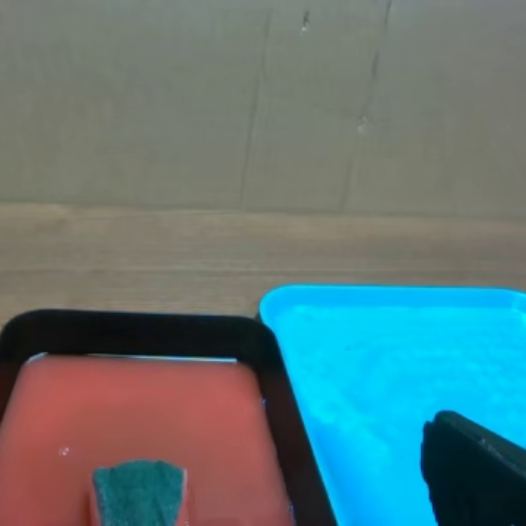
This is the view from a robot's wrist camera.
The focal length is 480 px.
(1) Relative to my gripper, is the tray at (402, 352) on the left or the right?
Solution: Right, I think.
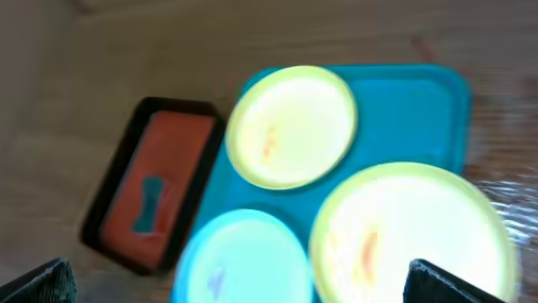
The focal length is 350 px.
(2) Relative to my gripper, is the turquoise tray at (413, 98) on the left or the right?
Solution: Right, I think.
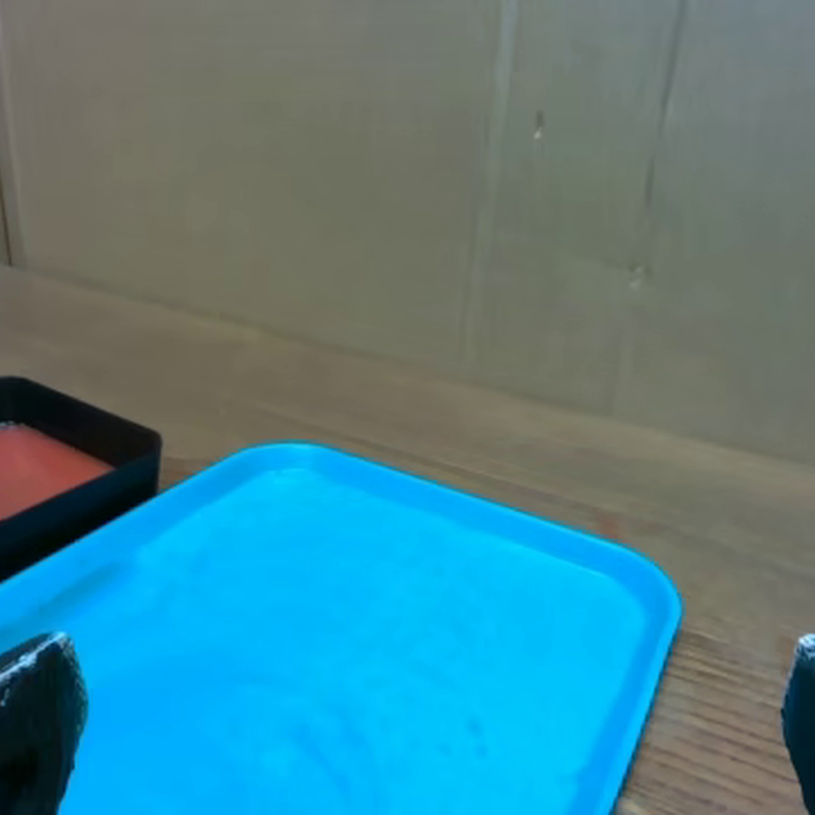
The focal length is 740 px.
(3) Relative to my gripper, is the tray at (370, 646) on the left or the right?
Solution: Left, I think.
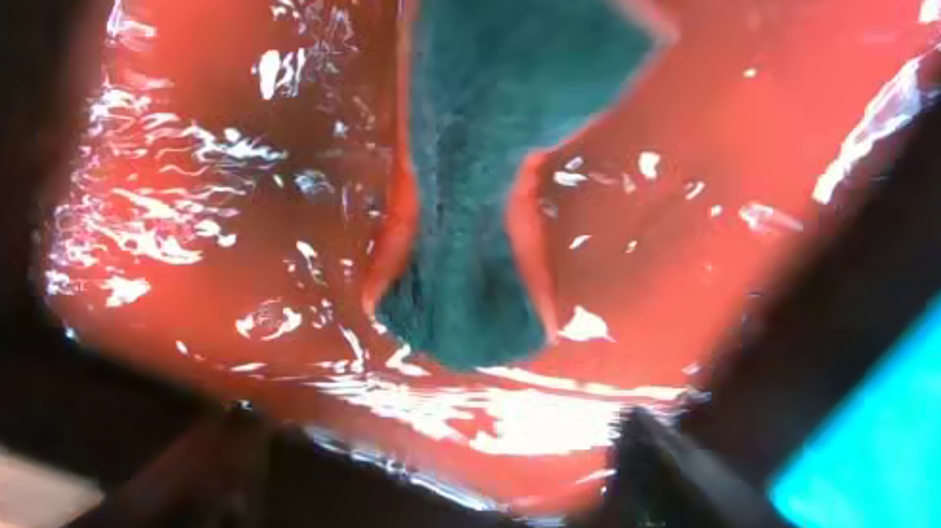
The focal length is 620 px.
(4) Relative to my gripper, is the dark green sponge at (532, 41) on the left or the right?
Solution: Right, I think.
